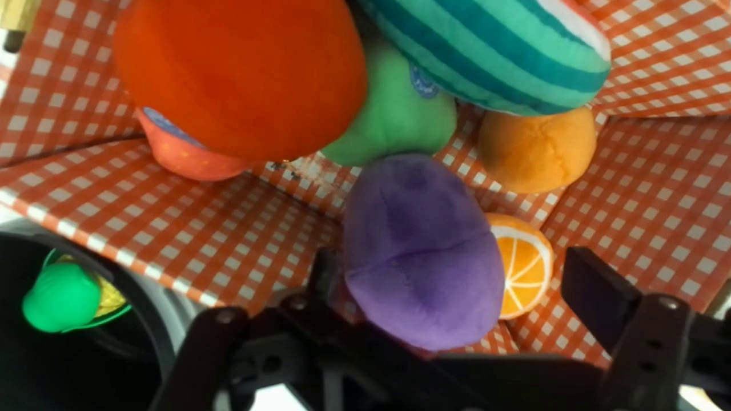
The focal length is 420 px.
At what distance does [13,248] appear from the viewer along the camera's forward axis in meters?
0.198

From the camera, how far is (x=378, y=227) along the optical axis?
0.501 feet

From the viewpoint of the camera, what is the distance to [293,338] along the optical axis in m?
0.108

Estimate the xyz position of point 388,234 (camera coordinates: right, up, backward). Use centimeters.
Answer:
(0.7, -1.0, -14.9)

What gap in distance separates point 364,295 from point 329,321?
0.137ft

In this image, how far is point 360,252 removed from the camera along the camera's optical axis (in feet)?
0.499

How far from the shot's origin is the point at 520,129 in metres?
0.201

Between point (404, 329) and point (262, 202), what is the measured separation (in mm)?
112

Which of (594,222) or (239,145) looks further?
(594,222)

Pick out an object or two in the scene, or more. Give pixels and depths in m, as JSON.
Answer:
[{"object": "purple plum-shaped plush", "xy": [424, 245], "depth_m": 0.143}, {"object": "green plush", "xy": [394, 108], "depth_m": 0.170}, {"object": "green toy", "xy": [60, 296], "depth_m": 0.196}, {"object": "gingham box", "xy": [657, 188], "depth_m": 0.201}, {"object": "flecked pinkish-red plush", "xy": [186, 157], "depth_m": 0.179}]

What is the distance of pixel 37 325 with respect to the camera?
20.4 cm

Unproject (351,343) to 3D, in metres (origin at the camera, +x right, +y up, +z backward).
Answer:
(-0.004, -0.030, -0.091)

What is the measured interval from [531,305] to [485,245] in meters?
0.087

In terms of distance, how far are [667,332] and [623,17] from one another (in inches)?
5.11

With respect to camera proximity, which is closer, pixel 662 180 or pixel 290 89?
pixel 290 89

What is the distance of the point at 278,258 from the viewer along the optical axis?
187 millimetres

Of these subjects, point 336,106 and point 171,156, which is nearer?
point 336,106

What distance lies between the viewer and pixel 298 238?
0.683ft
